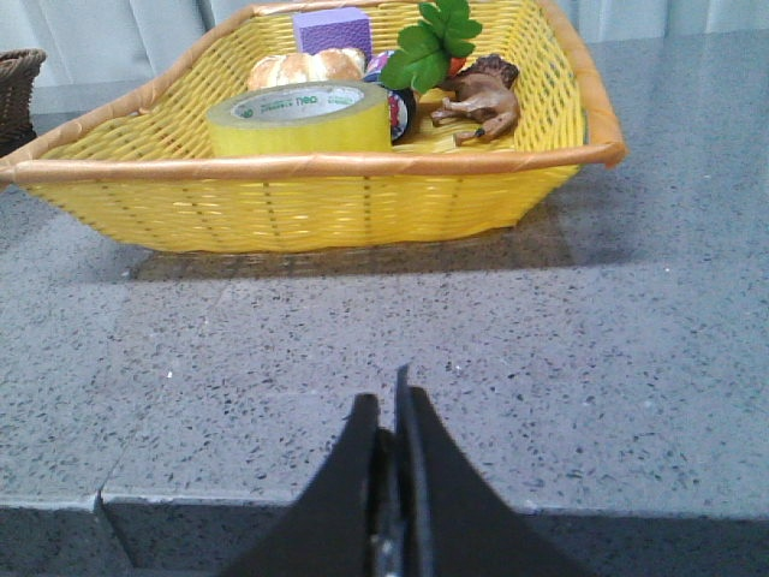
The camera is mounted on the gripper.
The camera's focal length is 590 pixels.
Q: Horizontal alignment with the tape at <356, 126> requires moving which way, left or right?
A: Left!
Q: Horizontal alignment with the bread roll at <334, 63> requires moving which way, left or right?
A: Left!
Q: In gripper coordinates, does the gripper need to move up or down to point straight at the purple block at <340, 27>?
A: It's up.
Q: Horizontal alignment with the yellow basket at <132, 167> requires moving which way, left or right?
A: Left!
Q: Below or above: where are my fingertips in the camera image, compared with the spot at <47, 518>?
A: The fingertips appear above the spot at <47, 518> in the camera image.
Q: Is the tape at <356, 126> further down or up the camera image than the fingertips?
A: In the camera image, the tape at <356, 126> appears further up.
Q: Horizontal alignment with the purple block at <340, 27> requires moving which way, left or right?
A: Left!
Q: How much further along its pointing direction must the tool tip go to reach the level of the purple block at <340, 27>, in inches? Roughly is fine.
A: Roughly 17 in ahead of the tips.
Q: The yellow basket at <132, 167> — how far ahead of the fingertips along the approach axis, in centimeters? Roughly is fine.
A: Approx. 17 cm.
